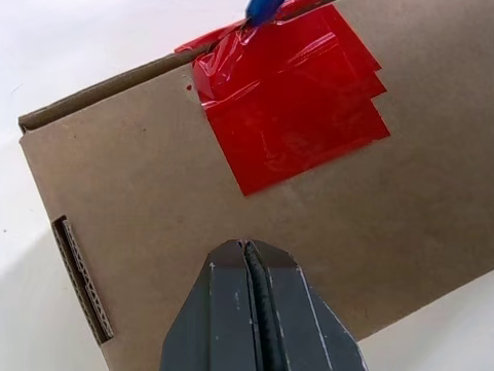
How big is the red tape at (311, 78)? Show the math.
Physical span ≈ 5.0 cm
Opposite edges: (209, 122), (370, 54)
Span in the image = √((370 − 209)² + (122 − 54)²) = 175 px
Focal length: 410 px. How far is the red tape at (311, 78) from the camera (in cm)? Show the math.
Depth = focal length × physical span ÷ span in the image = 410 × 5.0 ÷ 175 = 11.7 cm
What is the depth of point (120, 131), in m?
0.11
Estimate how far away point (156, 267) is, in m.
0.10
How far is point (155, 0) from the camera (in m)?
0.18
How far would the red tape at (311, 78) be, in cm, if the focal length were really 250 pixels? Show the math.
Depth = focal length × physical span ÷ span in the image = 250 × 5.0 ÷ 175 = 7.1 cm
